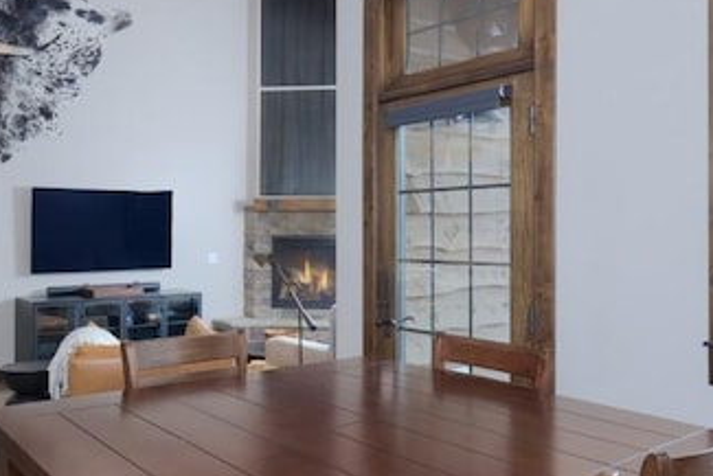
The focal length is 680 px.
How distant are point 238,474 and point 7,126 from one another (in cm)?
536

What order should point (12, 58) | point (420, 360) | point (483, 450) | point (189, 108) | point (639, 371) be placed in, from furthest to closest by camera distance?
point (189, 108) > point (12, 58) > point (420, 360) > point (639, 371) > point (483, 450)

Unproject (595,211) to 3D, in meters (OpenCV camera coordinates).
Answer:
(0.81, -0.10, 2.49)

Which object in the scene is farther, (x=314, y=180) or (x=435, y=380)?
(x=314, y=180)

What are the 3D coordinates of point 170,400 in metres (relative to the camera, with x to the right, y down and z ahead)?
(-0.52, 0.45, 1.84)

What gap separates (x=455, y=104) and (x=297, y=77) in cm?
458

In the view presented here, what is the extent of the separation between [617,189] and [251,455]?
5.26 ft

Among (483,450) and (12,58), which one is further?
(12,58)

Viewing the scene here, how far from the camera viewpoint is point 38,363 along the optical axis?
4.89 metres

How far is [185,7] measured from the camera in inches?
268

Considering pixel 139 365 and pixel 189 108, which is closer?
pixel 139 365

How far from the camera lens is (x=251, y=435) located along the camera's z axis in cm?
156

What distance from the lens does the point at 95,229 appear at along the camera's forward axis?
6094 mm

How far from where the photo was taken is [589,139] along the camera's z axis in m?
2.49

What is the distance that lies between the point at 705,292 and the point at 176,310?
4.97 meters

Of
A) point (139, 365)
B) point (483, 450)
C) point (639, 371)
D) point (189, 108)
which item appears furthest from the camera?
point (189, 108)

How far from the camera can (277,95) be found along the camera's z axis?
23.7 ft

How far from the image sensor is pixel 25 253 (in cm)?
575

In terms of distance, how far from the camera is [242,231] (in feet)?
23.8

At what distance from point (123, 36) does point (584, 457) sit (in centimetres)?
608

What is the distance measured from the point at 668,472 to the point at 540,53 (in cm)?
181

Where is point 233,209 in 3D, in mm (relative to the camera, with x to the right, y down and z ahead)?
(-1349, -312, 7204)

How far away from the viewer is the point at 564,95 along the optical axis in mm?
2553
